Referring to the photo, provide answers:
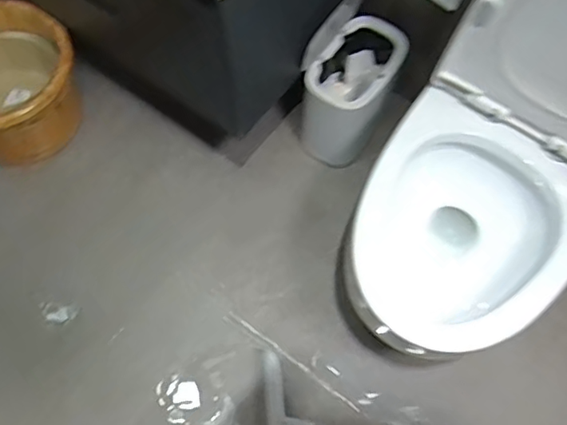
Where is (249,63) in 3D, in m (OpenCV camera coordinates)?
(-0.063, -0.275, 1.014)

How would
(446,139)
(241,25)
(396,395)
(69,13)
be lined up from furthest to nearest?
(396,395)
(69,13)
(446,139)
(241,25)

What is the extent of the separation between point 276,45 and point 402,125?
32.8 cm

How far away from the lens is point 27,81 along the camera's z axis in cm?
147.0

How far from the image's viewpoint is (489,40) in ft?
3.106

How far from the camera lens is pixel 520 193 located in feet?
3.664

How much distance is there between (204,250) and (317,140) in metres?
0.404

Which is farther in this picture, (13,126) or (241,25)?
(13,126)

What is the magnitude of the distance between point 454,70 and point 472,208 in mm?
320

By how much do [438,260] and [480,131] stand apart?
34.3 cm

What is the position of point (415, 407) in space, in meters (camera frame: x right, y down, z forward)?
(0.339, 0.500, 1.408)

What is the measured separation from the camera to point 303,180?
4.840 feet

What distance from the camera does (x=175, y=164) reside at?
1434mm

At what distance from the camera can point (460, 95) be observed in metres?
1.074

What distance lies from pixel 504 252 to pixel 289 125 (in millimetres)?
663

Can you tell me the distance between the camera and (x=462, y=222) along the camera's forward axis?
48.49 inches

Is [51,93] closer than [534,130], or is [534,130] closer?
[534,130]

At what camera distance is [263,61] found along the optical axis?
1.062 metres

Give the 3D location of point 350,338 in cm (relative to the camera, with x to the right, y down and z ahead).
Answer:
(17.1, 32.3, 141.2)

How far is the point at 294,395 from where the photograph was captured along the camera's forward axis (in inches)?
49.24

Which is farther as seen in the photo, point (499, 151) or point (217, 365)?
point (217, 365)

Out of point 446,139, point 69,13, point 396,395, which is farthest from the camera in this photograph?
point 396,395
